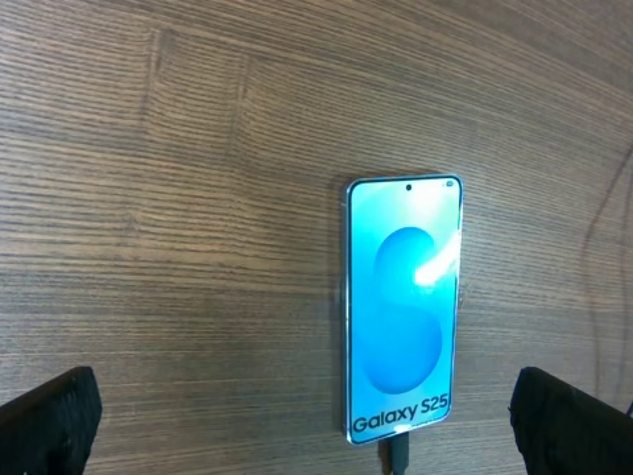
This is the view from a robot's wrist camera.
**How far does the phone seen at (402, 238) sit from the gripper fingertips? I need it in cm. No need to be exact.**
14

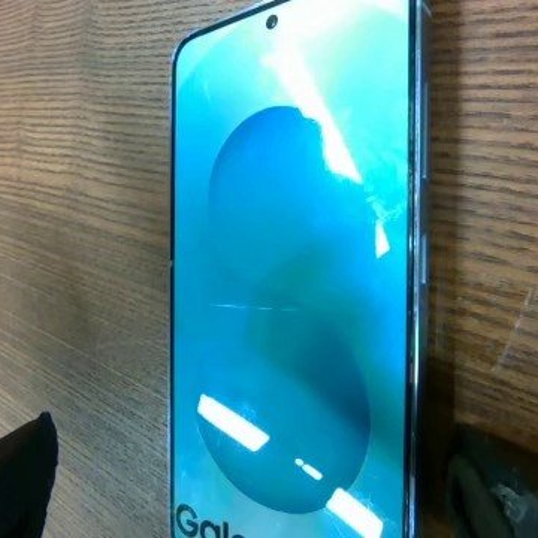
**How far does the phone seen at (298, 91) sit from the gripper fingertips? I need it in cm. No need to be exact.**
8

